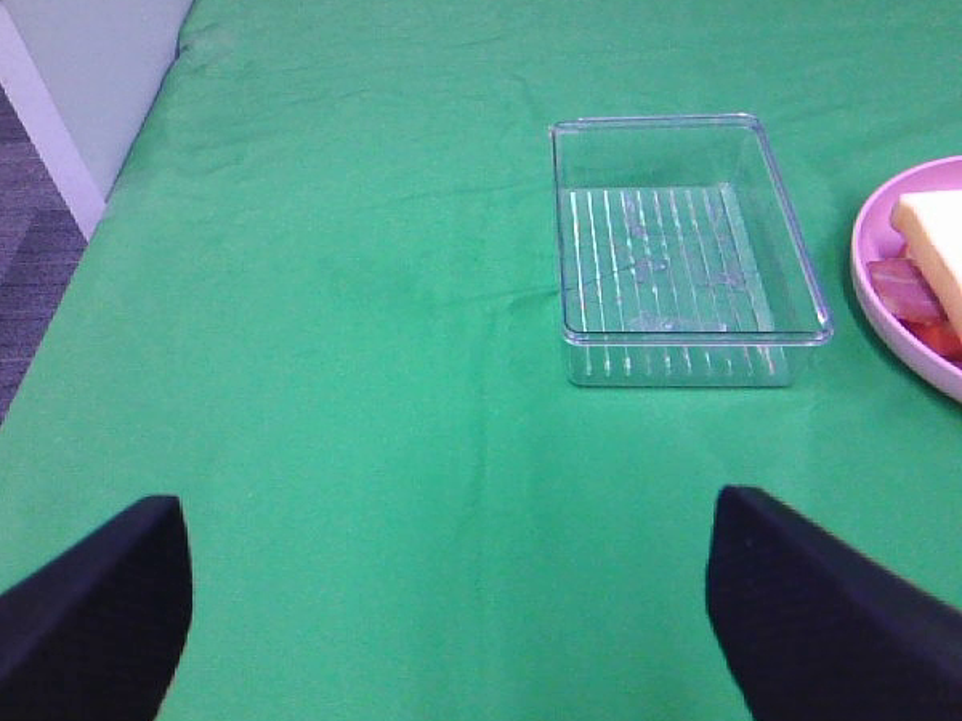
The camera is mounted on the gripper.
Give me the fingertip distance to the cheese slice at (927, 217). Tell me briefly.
The cheese slice at (927, 217) is located 42.6 cm from the end effector's fingertips.

